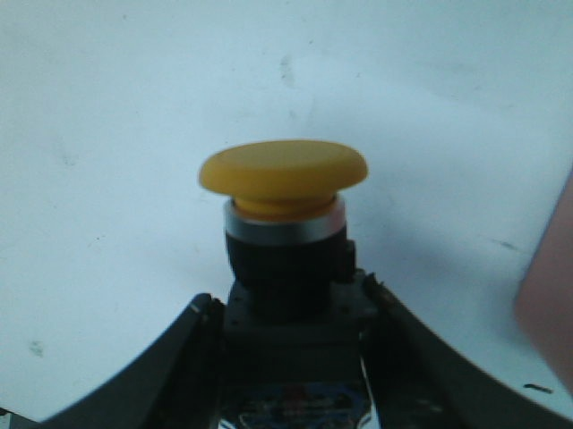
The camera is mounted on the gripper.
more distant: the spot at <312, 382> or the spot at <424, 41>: the spot at <424, 41>
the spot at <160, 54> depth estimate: 9.3 inches
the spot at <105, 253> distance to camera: 9.9 inches
